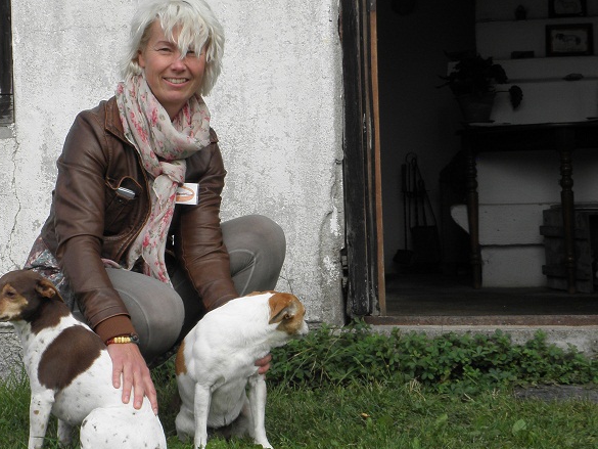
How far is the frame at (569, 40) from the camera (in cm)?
610.0
